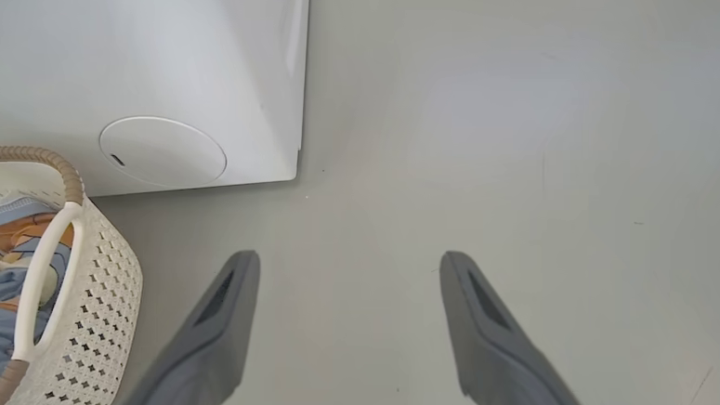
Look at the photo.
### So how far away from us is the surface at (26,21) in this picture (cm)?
26.0 cm

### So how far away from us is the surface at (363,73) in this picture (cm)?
51.1 cm

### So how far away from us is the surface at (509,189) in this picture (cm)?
41.8 cm

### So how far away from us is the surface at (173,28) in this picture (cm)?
26.9 cm

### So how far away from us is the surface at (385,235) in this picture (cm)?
40.9 cm

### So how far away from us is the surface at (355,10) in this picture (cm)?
56.7 cm

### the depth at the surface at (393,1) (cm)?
56.8 cm

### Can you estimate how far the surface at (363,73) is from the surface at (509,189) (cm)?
20.6 cm

